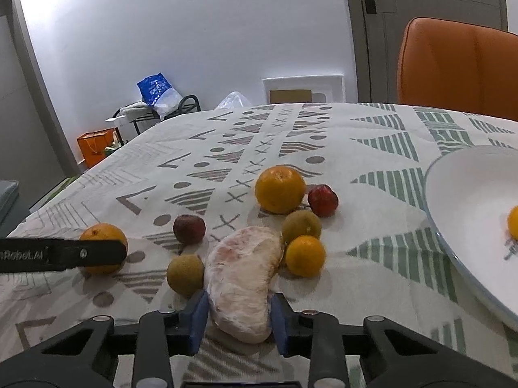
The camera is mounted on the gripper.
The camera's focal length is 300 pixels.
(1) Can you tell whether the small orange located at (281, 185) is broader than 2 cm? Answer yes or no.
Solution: Yes
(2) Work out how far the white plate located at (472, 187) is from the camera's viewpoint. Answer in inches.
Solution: 7.6 in
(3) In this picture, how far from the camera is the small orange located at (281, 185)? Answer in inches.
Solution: 9.1 in
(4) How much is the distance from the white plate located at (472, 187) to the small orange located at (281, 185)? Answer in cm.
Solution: 16.2 cm
